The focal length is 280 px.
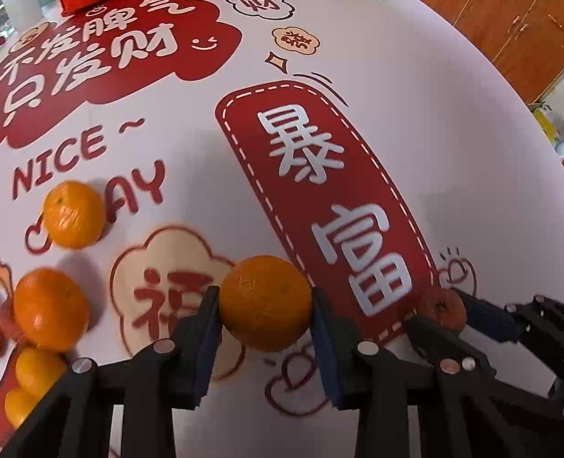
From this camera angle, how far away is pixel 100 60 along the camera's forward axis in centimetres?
19.8

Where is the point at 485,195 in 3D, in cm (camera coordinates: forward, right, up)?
(21.2, 19.3, 3.0)

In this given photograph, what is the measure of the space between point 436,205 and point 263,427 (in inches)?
7.63

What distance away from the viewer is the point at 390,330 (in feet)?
0.511

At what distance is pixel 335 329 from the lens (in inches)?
3.43

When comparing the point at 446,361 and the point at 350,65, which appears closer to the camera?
the point at 446,361

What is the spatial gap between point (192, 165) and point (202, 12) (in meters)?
0.228

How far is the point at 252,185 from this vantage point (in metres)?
0.173

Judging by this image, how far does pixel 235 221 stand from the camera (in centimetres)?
16.3

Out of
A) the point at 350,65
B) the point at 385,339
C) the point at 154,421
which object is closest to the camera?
the point at 154,421

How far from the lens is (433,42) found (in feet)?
1.018

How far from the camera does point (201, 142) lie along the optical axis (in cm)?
17.9

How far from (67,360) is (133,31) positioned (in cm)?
32.0

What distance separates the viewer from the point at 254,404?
0.425 feet

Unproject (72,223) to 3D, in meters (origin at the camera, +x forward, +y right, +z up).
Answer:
(0.119, -0.111, 0.002)

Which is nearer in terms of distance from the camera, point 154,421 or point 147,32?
point 154,421

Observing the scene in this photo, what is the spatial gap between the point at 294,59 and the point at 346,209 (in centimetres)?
15.6

